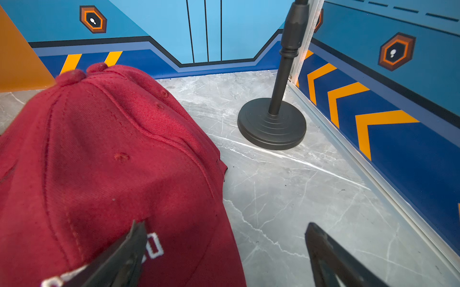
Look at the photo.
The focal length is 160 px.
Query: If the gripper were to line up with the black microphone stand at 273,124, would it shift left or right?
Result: Right.
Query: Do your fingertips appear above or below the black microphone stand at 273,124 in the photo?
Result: Below.
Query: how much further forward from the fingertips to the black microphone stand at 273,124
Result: 18 centimeters.
